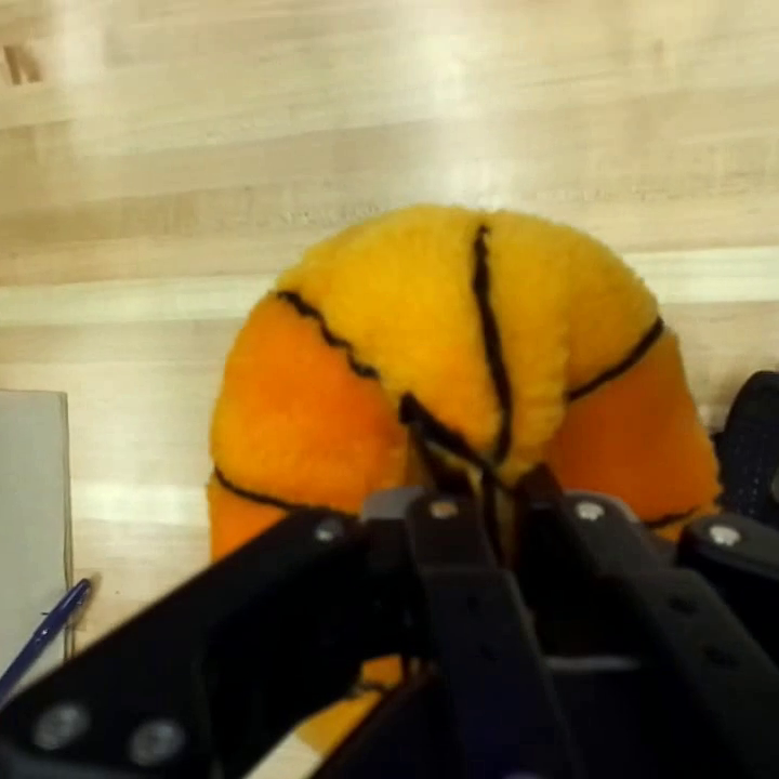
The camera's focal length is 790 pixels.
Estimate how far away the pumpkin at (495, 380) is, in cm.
17.7
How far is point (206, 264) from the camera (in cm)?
48.9
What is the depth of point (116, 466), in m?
0.521
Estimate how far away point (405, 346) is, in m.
0.158
